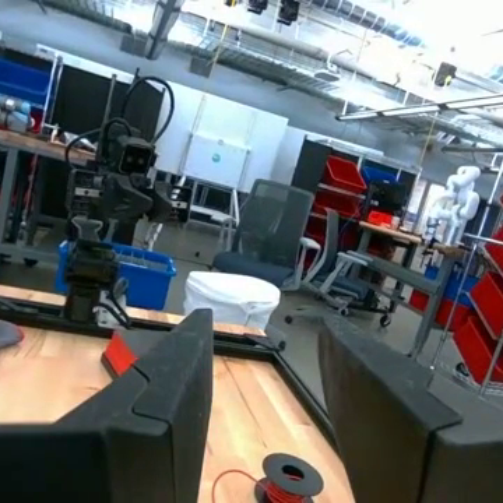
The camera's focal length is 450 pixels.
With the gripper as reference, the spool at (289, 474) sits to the right.
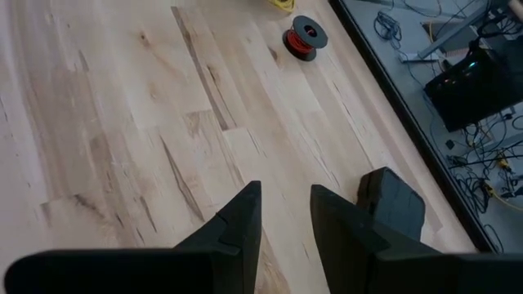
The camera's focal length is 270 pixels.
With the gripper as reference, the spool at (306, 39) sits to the right.
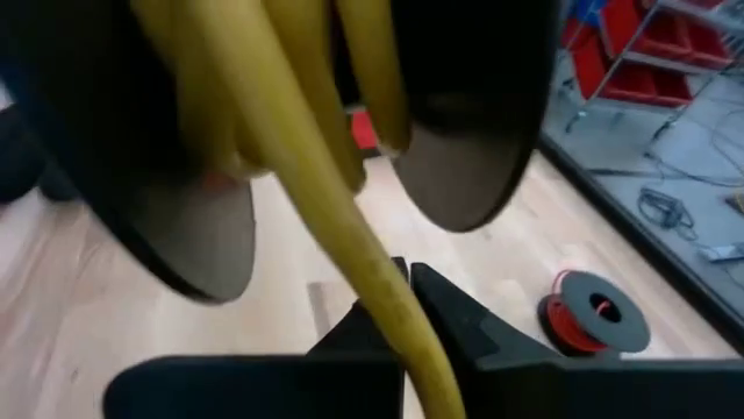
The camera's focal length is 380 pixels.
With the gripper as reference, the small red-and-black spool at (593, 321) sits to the right.
